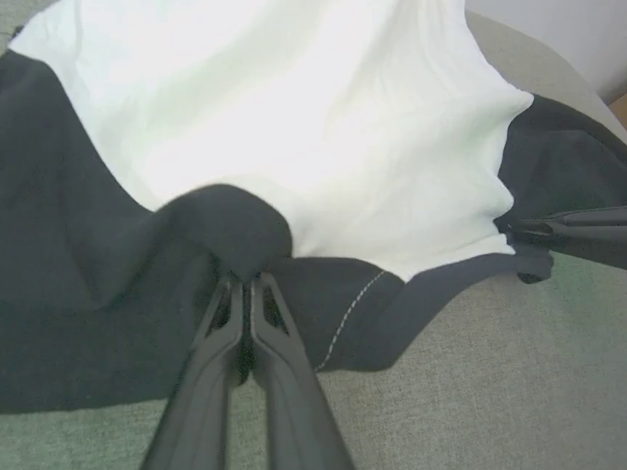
Measured from the camera, is the point at (x=578, y=107) farther than the point at (x=187, y=115)? Write 1 for yes and 0 for no.
1
Tell me how far into the scene the point at (x=544, y=80) sits, measured from the camera. (in cm)
38.9
Of the point at (x=569, y=99) and the point at (x=132, y=12), which has the smaller depth?
point at (x=132, y=12)
Which is nearer to the camera, would you say: the point at (x=176, y=160) or the point at (x=564, y=401)?
point at (x=176, y=160)
I need the actual distance from the point at (x=544, y=80) to the point at (x=569, y=99), not the on-screen one. (in cm)
3.5
